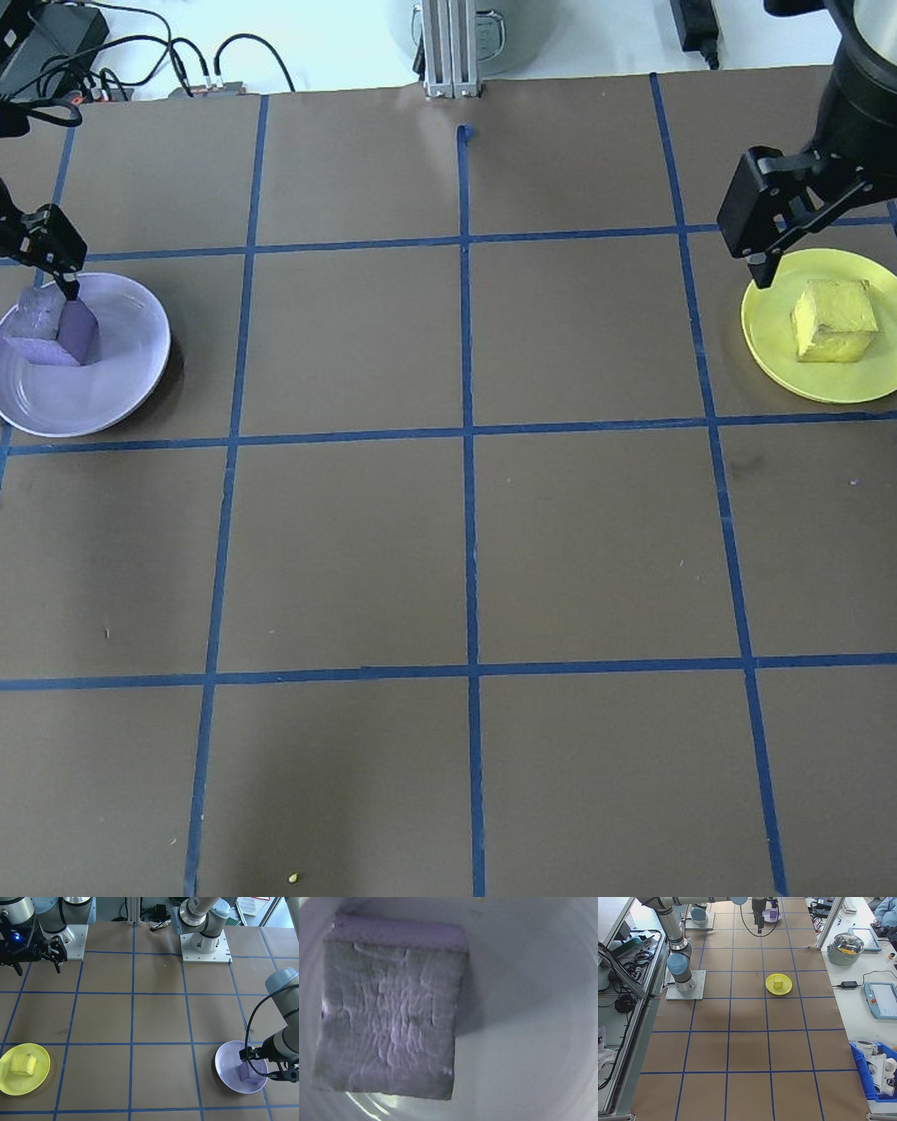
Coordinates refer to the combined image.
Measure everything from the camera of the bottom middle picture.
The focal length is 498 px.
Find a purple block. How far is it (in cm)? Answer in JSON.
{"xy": [391, 1019], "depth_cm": 19.8}
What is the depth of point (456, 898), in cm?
23.4
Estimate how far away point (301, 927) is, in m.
0.222
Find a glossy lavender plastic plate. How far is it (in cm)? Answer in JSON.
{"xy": [580, 1054], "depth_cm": 25.3}
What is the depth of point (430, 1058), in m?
0.200
